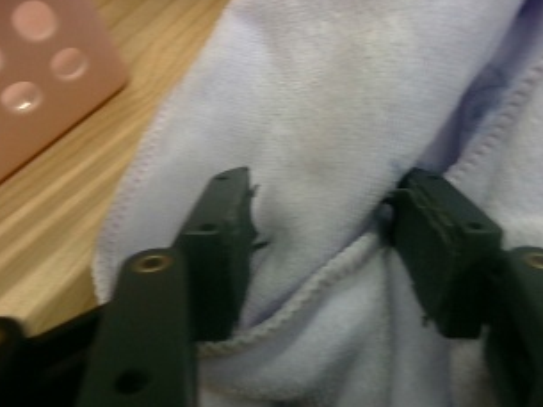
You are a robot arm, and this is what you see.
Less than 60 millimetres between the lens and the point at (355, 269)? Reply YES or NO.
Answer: NO.
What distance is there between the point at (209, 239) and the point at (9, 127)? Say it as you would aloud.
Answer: Seventy-six millimetres.
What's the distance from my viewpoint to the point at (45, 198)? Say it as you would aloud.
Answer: One hundred twenty-two millimetres.
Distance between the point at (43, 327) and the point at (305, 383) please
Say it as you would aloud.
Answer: Seventy-four millimetres.
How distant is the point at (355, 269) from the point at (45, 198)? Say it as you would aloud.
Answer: Ninety-five millimetres.
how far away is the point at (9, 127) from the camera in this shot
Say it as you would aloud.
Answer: One hundred eleven millimetres.
